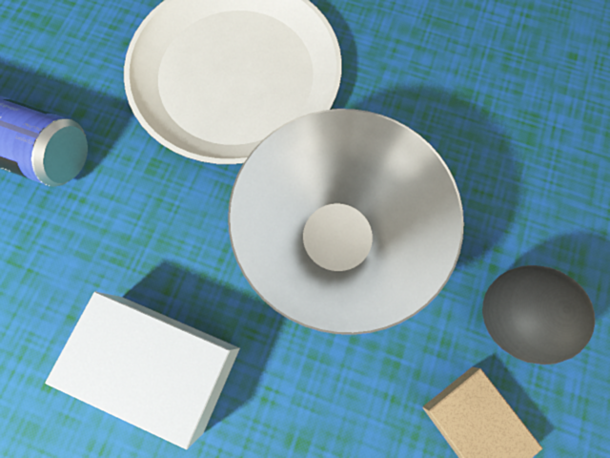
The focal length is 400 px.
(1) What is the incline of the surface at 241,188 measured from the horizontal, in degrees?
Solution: 60
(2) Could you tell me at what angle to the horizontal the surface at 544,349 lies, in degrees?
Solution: 50
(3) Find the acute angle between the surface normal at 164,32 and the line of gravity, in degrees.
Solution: 31
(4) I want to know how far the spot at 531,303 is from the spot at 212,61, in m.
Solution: 0.31
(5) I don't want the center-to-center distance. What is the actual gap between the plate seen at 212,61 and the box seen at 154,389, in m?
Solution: 0.12
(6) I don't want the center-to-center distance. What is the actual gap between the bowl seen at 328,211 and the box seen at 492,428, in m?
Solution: 0.08
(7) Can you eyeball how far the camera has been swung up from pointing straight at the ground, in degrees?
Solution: 15
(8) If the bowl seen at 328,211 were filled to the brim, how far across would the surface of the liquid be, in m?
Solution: 0.15
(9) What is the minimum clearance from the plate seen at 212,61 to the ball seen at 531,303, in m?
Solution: 0.18
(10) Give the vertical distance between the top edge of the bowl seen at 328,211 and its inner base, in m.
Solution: 0.06
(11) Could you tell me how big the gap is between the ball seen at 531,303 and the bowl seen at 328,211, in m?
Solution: 0.04
